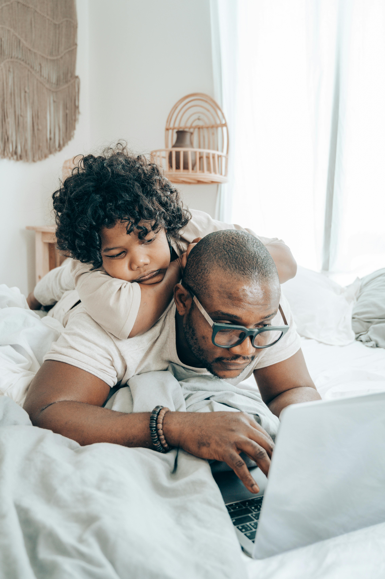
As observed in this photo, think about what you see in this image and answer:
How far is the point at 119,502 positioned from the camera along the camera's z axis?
1.80ft

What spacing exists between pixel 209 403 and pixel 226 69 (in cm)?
307

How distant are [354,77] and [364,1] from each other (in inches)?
16.1

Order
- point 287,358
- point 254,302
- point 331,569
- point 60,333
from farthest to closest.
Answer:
point 60,333
point 287,358
point 254,302
point 331,569

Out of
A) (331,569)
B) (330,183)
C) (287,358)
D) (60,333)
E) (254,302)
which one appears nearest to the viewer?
(331,569)

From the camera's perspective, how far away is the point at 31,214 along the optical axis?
12.1 feet

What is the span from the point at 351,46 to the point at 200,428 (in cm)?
265

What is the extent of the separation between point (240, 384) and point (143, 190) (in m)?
0.73

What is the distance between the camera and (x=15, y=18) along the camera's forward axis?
10.8ft

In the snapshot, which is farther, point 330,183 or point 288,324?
point 330,183

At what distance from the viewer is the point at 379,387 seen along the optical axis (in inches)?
53.8

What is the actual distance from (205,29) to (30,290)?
2.68 m

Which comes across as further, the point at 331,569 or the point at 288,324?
the point at 288,324

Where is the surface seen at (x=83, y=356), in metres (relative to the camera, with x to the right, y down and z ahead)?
(-0.25, 0.15, 0.95)

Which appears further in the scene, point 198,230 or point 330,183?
point 330,183

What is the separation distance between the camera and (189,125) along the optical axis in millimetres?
3561

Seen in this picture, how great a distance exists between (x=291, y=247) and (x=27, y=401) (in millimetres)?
2417

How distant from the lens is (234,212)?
337 cm

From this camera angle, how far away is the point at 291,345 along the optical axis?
3.84 ft

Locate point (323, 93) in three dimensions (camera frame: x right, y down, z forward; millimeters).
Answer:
(845, -1267, 2713)

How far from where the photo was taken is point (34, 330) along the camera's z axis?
53.4 inches

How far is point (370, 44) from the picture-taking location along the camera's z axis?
2477 mm

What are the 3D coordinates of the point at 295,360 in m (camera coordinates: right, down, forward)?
(0.29, 0.20, 1.17)
